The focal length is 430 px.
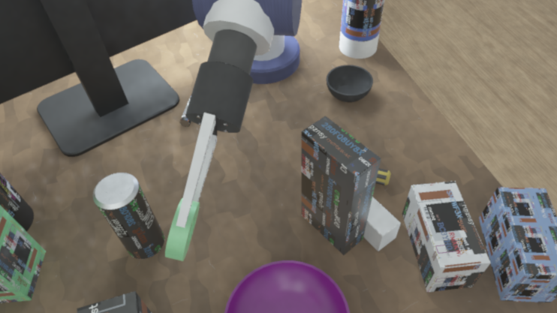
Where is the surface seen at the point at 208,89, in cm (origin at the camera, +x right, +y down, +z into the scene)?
(-7.7, -7.3, 47.7)

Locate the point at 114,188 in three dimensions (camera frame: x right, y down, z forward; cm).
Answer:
(-19.2, 3.8, 51.0)

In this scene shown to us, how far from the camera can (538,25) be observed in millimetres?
2116

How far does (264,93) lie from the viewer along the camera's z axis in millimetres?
805

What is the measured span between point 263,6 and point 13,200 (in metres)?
0.434

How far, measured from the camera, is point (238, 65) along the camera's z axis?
493 millimetres

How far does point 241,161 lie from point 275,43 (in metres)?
0.240

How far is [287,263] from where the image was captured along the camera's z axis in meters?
0.548

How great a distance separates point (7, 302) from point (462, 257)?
57.7 centimetres

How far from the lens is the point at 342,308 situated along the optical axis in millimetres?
513

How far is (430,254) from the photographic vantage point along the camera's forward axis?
0.523 m

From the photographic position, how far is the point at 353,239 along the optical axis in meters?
0.570

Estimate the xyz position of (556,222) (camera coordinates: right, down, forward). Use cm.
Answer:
(34.0, 8.1, 51.8)

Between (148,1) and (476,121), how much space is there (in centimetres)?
142.6

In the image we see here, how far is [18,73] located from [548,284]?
778mm

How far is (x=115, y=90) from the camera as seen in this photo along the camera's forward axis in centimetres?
75.3

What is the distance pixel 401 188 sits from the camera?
2.146 feet

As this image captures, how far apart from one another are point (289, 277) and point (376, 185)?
206mm
